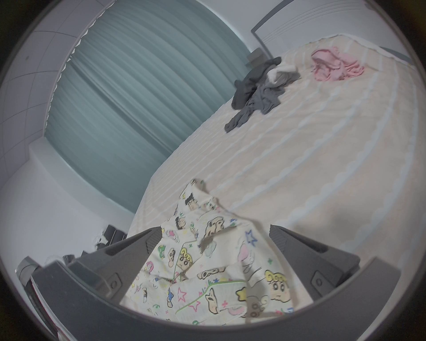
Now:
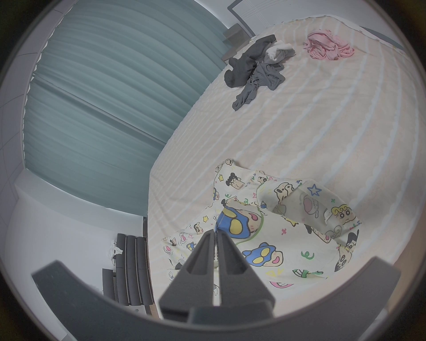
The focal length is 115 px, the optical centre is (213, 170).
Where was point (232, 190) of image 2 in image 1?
[186, 210]
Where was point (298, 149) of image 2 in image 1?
[260, 181]
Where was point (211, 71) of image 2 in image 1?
[228, 91]
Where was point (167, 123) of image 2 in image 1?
[179, 134]
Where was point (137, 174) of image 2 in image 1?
[141, 174]
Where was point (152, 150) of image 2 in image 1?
[159, 156]
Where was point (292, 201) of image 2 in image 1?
[228, 241]
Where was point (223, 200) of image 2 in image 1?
[177, 218]
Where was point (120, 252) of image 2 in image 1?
[105, 242]
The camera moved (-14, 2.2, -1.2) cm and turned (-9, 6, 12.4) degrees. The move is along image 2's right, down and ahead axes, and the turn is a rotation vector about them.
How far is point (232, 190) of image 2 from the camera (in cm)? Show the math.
Match in image 1: (186, 210)
Lens distortion: small
With the camera's turn undone = (186, 210) rotated by (9, -6, -12.4) degrees = (182, 197)
Disparity in x = 182 - 232 = -50 px
Pixels from centre = 182 - 213 = -31 px
Depth = (focal length * move right - pixels from centre * move ahead) / disparity = (115 * (-14) - (-31) * (-1.2)) / (-50) = (-1610 - 37.2) / (-50) = -1647.2 / (-50) = 32.9 cm
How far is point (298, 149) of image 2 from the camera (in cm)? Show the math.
Match in image 1: (260, 181)
Lens distortion: too large to triangulate
Depth ~ 23.8 cm
